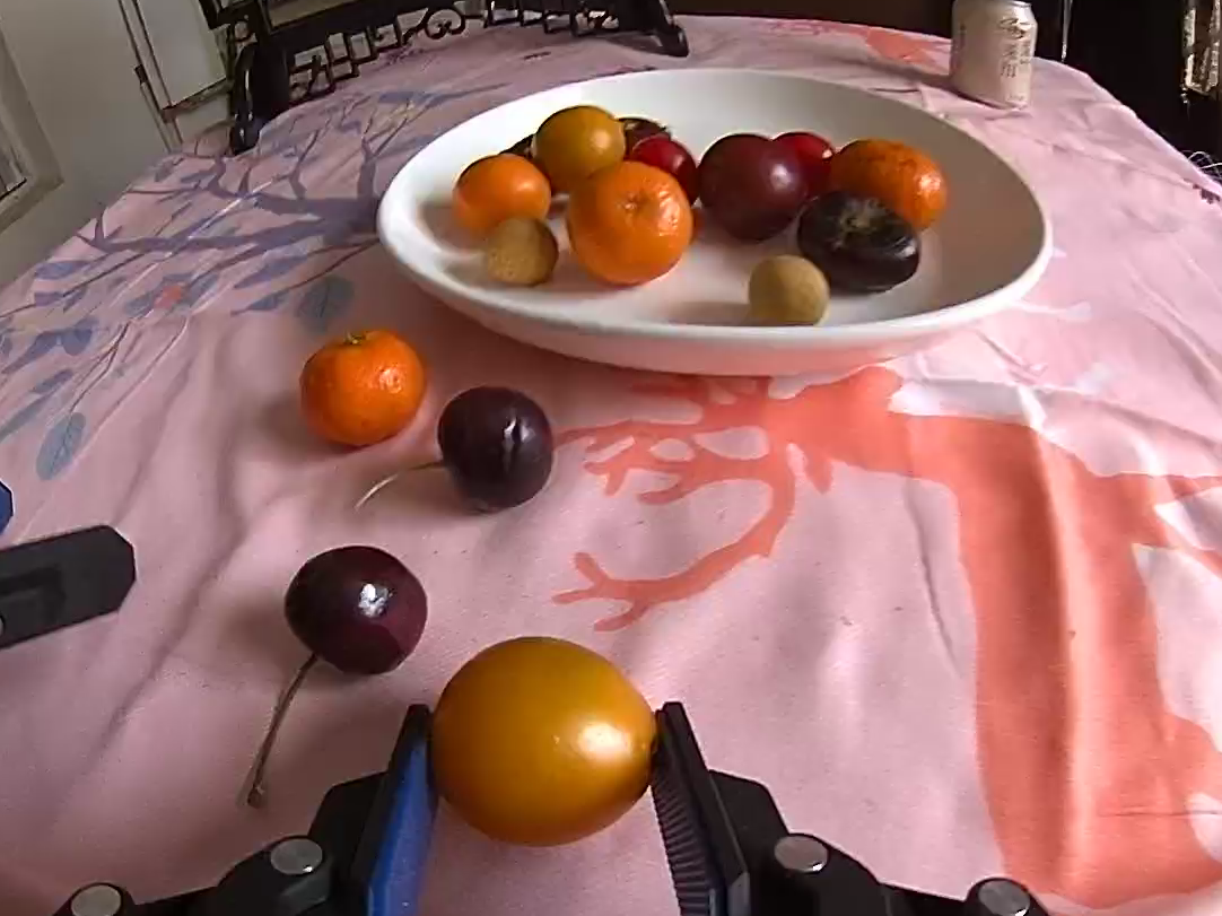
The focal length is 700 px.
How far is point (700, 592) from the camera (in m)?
0.153
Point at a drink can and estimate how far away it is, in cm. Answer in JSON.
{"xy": [996, 46], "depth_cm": 31.1}
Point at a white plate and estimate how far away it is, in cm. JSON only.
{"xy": [957, 310], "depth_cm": 14.8}
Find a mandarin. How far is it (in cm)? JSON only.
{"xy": [364, 385], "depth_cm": 18.3}
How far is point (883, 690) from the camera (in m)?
0.131
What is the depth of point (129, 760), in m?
0.143
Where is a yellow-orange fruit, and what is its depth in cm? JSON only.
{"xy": [544, 741], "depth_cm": 10.3}
